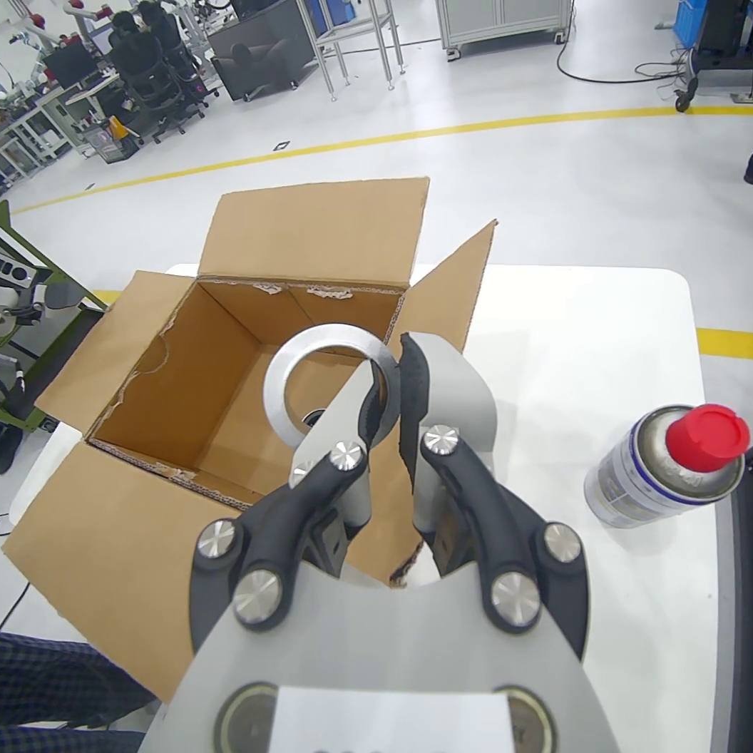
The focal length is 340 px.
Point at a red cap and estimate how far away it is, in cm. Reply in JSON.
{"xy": [709, 438], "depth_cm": 17.3}
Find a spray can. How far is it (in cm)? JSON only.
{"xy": [680, 458], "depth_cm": 19.1}
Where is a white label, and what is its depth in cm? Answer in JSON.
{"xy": [313, 720], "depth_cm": 4.3}
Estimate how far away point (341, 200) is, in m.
0.377
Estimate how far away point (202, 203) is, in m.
2.291
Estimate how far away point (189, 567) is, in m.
0.240
